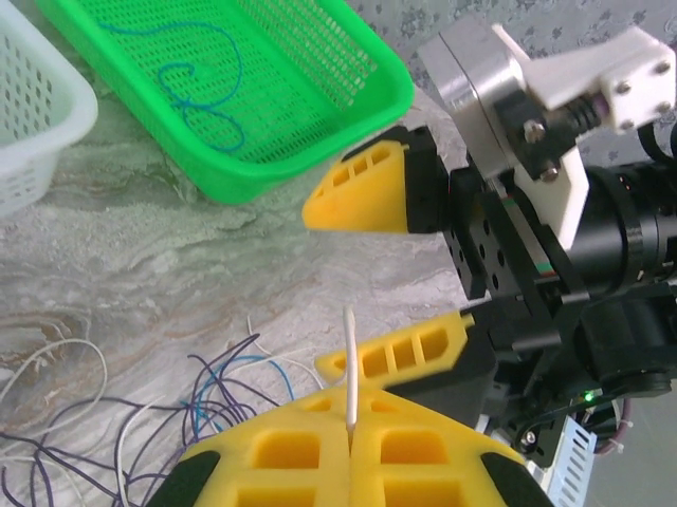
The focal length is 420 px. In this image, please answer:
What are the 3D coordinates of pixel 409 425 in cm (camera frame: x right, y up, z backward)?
(1.2, -3.0, -7.2)

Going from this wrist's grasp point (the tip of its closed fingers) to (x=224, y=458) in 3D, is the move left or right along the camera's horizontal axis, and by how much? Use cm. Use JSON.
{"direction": "left", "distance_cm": 1.9}

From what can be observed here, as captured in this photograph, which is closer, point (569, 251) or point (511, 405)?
point (569, 251)

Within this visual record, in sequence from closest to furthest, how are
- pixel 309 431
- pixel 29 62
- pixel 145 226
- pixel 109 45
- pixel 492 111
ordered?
pixel 309 431 → pixel 492 111 → pixel 29 62 → pixel 109 45 → pixel 145 226

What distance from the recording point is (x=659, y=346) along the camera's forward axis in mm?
313

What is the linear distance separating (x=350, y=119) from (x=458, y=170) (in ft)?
0.971

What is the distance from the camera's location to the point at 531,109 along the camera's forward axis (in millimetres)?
113

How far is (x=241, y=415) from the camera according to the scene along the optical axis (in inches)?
12.14

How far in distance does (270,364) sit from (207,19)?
0.410 meters

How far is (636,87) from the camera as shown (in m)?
0.104

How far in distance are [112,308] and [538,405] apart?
0.389 m

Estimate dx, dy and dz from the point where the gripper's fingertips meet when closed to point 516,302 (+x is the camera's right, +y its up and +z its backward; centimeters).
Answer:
(5.7, 1.9, -4.5)

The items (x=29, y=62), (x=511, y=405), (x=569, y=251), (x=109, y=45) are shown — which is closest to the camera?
(x=569, y=251)

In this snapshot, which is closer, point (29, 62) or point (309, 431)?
point (309, 431)

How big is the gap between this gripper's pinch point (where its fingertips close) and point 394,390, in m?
0.050

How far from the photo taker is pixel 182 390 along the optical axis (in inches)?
11.82

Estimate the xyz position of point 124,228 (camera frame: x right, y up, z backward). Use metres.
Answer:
(-0.180, 0.021, -0.338)

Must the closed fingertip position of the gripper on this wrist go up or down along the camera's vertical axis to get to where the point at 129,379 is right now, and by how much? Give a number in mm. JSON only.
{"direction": "down", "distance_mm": 53}

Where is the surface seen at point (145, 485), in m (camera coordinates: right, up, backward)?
(-0.128, -0.150, -0.266)

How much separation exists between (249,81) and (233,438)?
0.463m

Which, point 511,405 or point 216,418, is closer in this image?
point 216,418

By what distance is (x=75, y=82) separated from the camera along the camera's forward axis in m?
0.259

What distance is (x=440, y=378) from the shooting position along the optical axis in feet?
0.440

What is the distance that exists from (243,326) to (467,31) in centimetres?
27.5

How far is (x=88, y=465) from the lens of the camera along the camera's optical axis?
0.850ft

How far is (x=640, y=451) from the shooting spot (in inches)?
17.83

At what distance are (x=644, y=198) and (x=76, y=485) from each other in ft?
1.119
